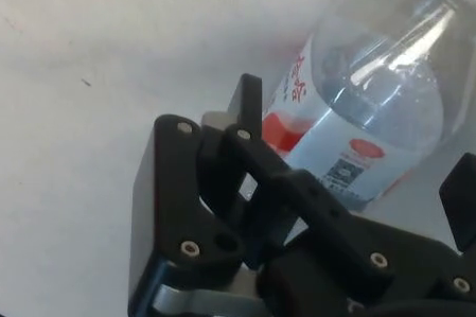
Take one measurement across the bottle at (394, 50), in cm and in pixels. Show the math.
True size ≈ 6.9 cm
Edges: (327, 8), (469, 97)
Size in the image = √((469 - 327)² + (97 - 8)²) = 168 px
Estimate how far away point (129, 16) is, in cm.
28.5
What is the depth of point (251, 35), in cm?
28.4
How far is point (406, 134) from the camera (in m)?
0.24
